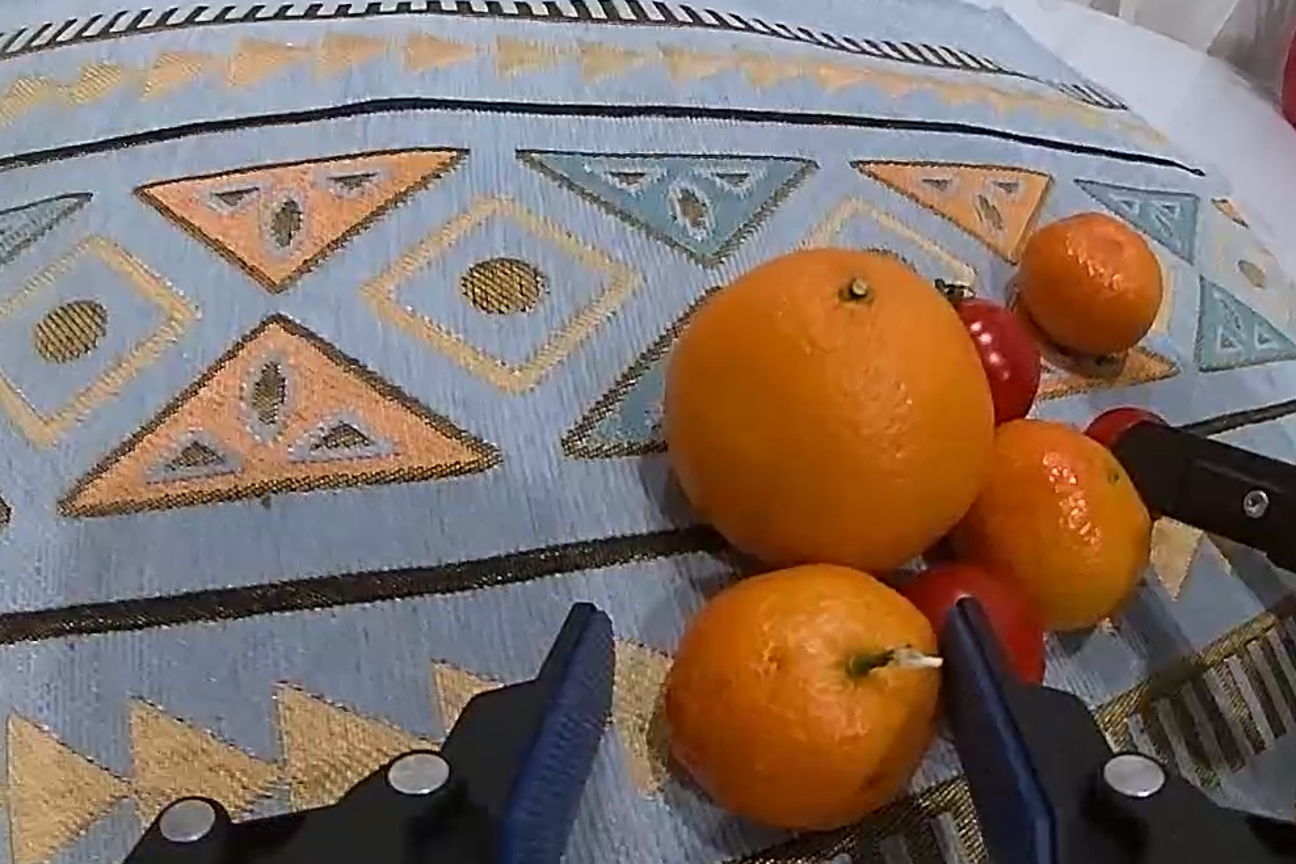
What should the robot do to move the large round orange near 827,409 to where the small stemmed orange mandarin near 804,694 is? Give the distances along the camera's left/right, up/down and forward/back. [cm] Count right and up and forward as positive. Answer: (-0.4, -3.7, -1.8)
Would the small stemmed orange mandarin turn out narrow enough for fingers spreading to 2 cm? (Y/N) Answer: N
